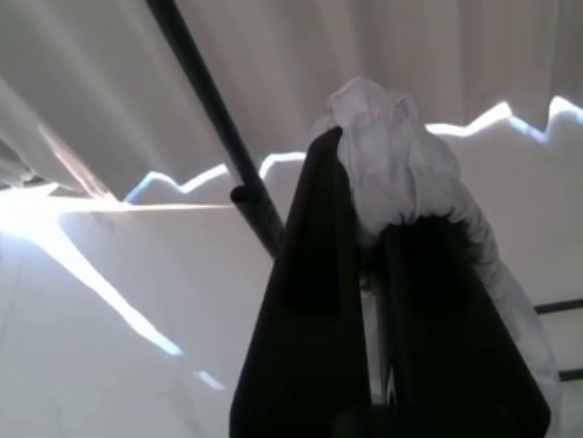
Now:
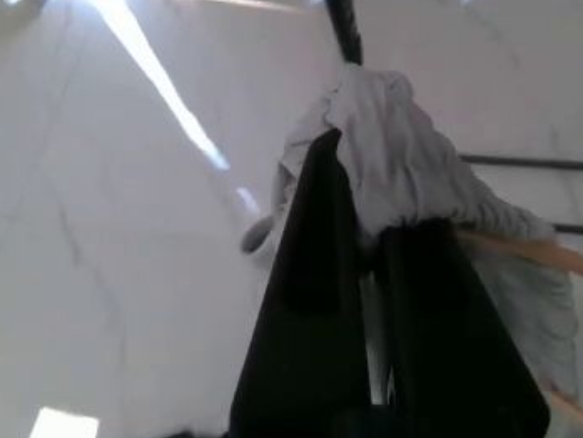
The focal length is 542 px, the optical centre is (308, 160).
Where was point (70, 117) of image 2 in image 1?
[11, 365]
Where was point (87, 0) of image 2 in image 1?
[16, 234]
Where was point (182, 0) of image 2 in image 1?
[116, 216]
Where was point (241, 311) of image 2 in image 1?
out of view
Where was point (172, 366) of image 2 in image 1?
out of view
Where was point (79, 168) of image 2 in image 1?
[26, 423]
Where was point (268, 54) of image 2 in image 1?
[209, 256]
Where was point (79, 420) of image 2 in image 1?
out of view
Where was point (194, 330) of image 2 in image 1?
out of view
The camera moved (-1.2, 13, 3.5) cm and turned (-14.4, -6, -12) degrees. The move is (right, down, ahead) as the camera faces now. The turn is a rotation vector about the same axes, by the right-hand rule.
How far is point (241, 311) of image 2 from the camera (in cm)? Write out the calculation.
Match in image 1: out of view, so can't triangulate
Estimated depth ≈ 117.2 cm
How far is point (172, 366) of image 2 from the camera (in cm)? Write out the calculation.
Match in image 1: out of view, so can't triangulate
Estimated depth ≈ 114.5 cm
